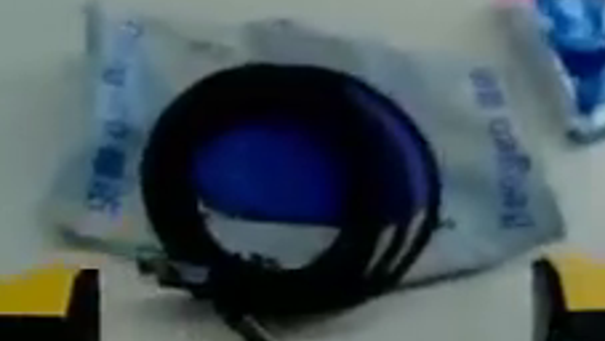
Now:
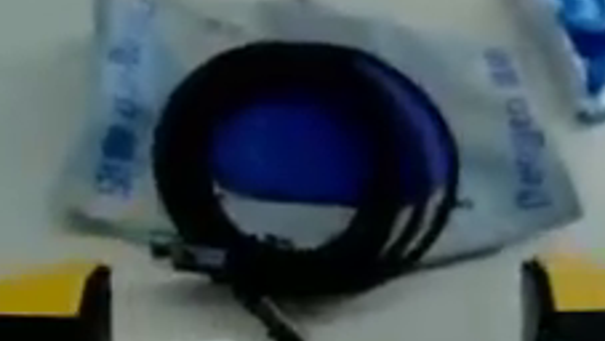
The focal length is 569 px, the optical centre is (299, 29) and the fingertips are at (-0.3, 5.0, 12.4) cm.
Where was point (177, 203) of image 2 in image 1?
[163, 221]
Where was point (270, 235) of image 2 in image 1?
[255, 254]
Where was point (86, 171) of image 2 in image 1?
[77, 190]
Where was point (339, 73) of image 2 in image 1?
[325, 97]
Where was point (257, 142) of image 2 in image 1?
[240, 164]
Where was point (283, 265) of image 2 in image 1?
[266, 283]
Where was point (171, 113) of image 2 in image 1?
[158, 135]
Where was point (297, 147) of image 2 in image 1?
[280, 170]
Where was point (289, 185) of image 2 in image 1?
[272, 205]
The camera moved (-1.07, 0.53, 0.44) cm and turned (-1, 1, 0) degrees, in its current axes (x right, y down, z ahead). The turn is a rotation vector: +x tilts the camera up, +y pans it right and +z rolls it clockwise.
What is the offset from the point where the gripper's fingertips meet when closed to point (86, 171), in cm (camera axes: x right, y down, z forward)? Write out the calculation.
Same point in image 1: (77, 190)
Lens distortion: too large to triangulate
Estimated depth ≈ 19.6 cm
Right of the camera ≈ -7.9 cm
Down from the camera ≈ 5.3 cm
Offset = (right, down, depth) - fingertips = (-7.9, 5.3, 19.6) - (-0.3, 5.0, 12.4) = (-7.6, 0.3, 7.2) cm
Is that point where the fingertips would close? no
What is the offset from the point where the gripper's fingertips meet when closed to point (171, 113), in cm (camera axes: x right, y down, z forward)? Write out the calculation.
Same point in image 1: (158, 135)
Lens distortion: too large to triangulate
Estimated depth ≈ 21.5 cm
Right of the camera ≈ -5.0 cm
Down from the camera ≈ 3.3 cm
Offset = (right, down, depth) - fingertips = (-5.0, 3.3, 21.5) - (-0.3, 5.0, 12.4) = (-4.7, -1.7, 9.1) cm
Is that point where the fingertips would close? no
